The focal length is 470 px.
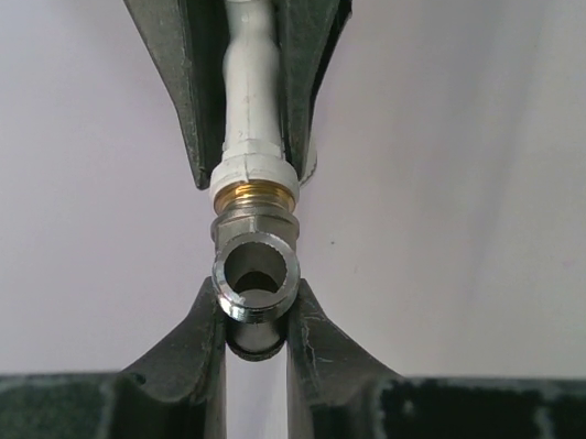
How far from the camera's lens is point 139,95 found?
2.082 ft

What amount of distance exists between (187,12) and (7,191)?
0.580m

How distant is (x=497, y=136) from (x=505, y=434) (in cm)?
37.7

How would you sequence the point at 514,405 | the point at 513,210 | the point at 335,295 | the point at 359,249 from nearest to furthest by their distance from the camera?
the point at 514,405
the point at 513,210
the point at 359,249
the point at 335,295

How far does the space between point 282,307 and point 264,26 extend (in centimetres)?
9.7

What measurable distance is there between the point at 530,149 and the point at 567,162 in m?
0.034

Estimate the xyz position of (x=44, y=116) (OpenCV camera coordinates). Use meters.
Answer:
(-0.328, -0.137, 0.608)

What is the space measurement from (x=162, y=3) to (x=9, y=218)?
585 mm

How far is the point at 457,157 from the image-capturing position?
415 mm

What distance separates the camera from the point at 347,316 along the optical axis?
1.848 feet

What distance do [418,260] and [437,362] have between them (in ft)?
0.312

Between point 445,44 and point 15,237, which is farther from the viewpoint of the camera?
point 15,237

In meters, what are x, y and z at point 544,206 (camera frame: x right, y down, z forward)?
(0.166, -0.008, 0.322)

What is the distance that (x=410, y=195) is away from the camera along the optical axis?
47.4 centimetres

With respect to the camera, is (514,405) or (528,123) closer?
(514,405)

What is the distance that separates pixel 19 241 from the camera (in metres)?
0.629

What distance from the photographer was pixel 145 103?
639mm

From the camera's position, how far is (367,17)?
0.635 metres

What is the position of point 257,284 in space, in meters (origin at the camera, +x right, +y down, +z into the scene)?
(-0.009, 0.017, 0.122)

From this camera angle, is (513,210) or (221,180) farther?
(513,210)

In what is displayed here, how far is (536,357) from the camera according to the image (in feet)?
1.013

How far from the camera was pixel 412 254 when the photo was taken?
0.456 meters

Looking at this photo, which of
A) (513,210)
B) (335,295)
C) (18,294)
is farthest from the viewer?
(18,294)
